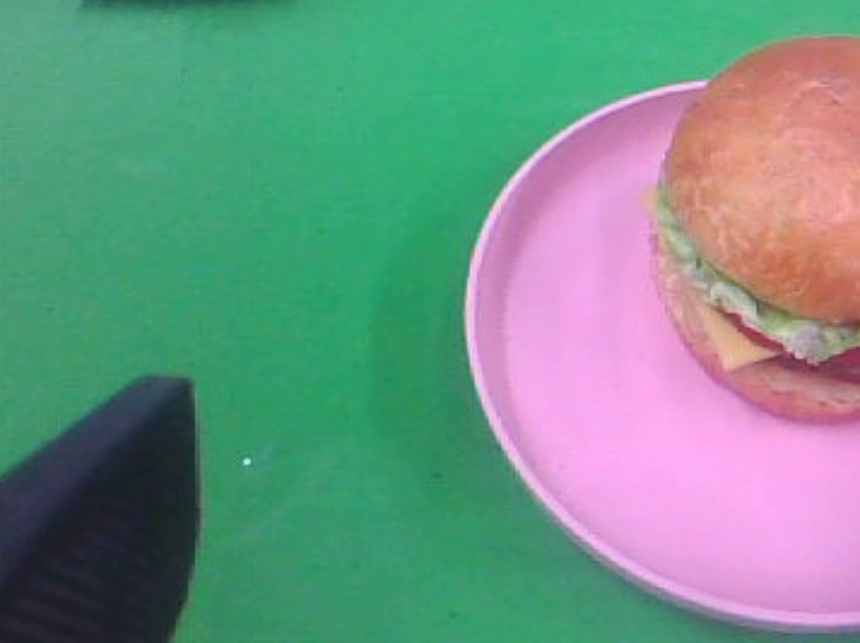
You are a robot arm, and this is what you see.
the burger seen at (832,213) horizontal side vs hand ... Right.
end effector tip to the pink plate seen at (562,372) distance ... 0.275 meters.
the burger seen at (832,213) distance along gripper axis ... 0.193 meters.
